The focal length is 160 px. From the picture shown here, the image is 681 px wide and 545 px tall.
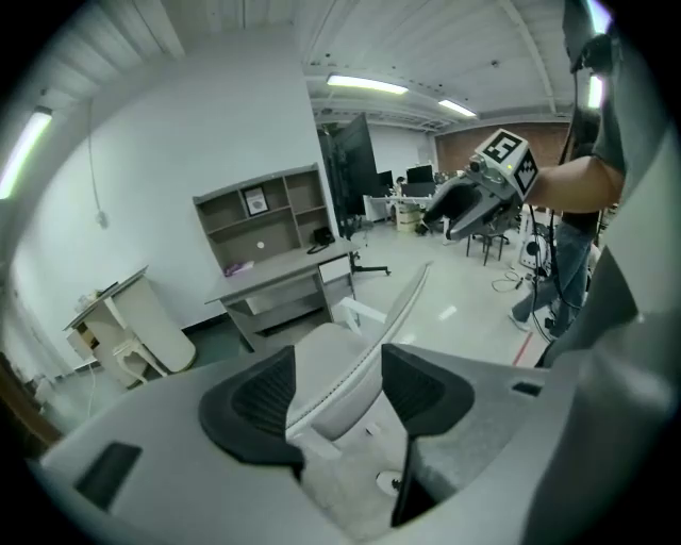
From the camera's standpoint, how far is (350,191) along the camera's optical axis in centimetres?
161.1

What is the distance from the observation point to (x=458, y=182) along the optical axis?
217 millimetres

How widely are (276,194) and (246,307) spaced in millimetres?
921

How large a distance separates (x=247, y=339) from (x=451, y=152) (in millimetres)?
5786

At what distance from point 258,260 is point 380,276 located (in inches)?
53.41

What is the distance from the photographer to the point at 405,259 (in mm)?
2142

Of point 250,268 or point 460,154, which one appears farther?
point 460,154

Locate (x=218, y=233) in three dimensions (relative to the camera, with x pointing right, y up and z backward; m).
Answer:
(-0.891, 0.282, -1.032)

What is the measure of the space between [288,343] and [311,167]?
145.1 cm

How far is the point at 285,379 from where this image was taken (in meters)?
0.074

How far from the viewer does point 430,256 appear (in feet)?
6.824

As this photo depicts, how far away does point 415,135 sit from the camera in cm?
350.0

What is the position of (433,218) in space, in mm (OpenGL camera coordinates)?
(169, 92, -251)

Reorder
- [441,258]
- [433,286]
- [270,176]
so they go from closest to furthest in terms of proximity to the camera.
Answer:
1. [270,176]
2. [433,286]
3. [441,258]

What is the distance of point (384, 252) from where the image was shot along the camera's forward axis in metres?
2.446

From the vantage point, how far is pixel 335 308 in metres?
1.187

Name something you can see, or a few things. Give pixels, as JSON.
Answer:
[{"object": "white chair", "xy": [366, 346]}]

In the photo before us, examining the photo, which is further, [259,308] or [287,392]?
[259,308]
